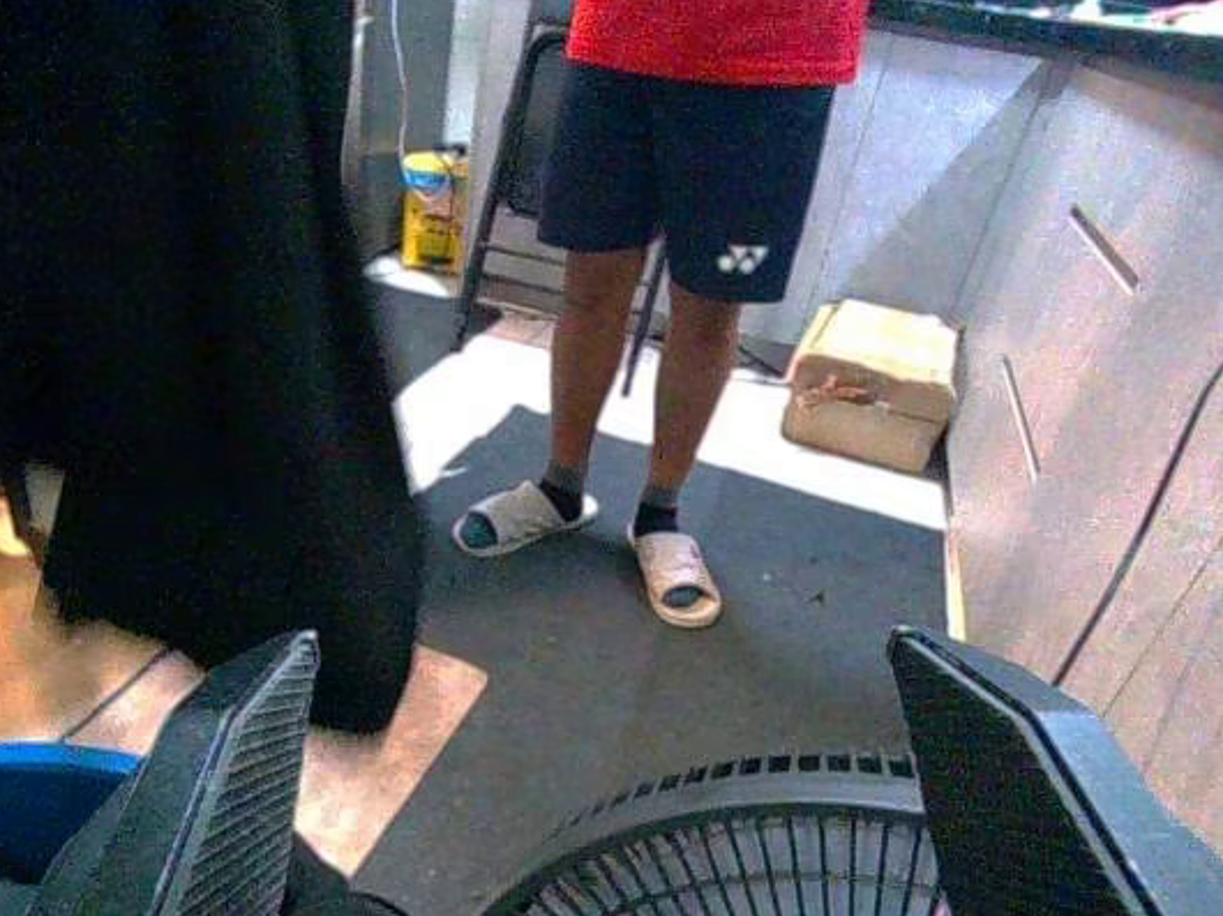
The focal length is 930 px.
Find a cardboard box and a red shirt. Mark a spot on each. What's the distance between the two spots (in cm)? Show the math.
Cardboard box: pixel (871, 400), depth ≈ 159.2 cm
Red shirt: pixel (748, 42), depth ≈ 96.5 cm
Gap in the image plane ≈ 46.4 cm
Depth gap = 159.2 - 96.5 = 62.7 cm
Straight-line distance = sqrt(gap in the image plane^2 + depth gap^2) = sqrt(46.4^2 + 62.7^2) = 78.0 cm
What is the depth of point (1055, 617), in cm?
93.2
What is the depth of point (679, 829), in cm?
29.0
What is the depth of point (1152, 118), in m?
1.072
